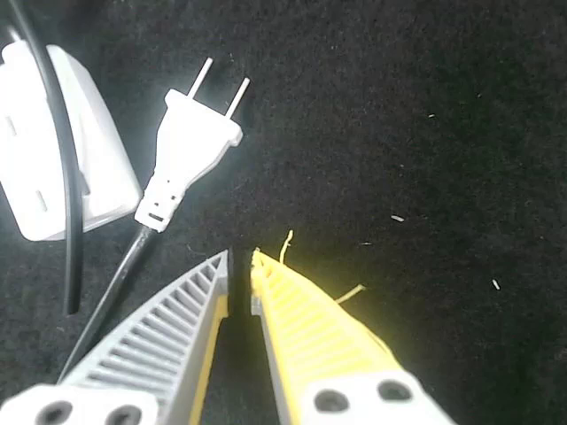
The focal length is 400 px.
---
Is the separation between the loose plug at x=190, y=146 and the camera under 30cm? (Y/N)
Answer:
Y
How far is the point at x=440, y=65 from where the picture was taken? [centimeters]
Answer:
13.3cm
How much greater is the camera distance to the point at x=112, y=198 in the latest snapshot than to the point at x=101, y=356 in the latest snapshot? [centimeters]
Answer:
3.5cm
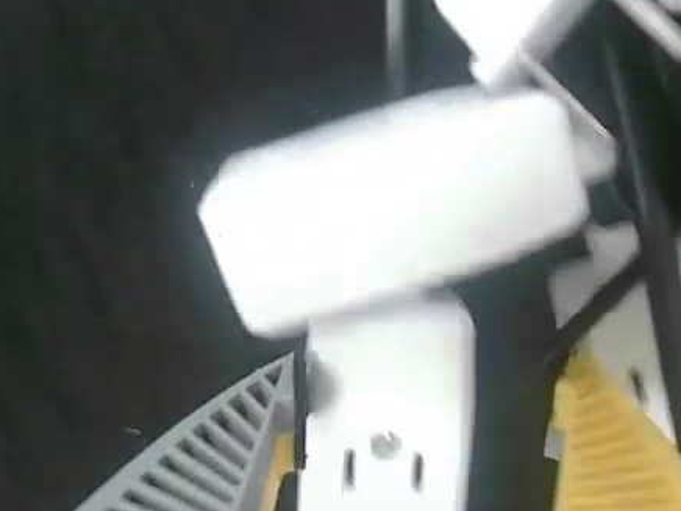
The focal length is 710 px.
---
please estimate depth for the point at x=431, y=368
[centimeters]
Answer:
11.2cm
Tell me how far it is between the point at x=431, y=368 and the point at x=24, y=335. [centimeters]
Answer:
8.0cm
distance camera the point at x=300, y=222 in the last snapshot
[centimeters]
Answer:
10.1cm
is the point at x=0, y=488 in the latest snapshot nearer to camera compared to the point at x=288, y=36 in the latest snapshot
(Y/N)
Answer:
N
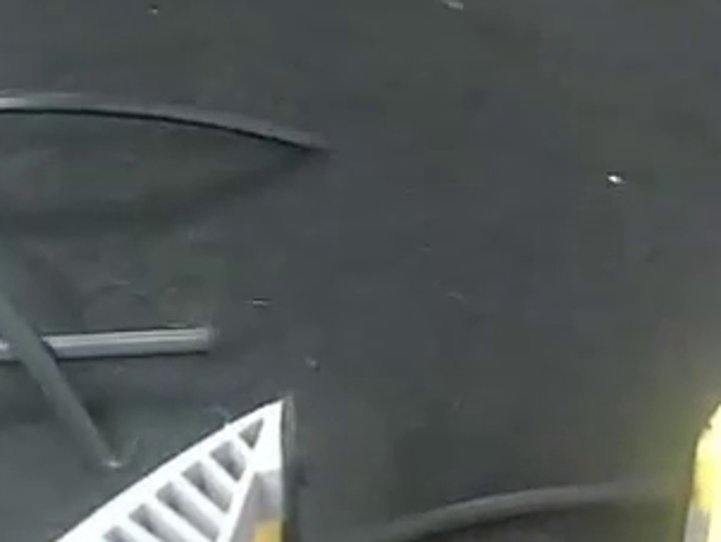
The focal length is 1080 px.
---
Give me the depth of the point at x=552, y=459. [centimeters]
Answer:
21.9cm
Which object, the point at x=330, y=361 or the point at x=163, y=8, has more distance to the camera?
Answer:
the point at x=163, y=8
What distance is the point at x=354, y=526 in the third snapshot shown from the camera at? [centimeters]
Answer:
20.7cm
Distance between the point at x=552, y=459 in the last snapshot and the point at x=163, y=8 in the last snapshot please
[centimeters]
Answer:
14.5cm
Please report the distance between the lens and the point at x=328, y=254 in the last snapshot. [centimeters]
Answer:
23.7cm
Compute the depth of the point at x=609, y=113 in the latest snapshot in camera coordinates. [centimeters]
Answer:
27.0cm
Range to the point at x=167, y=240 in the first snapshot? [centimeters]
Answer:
13.0cm
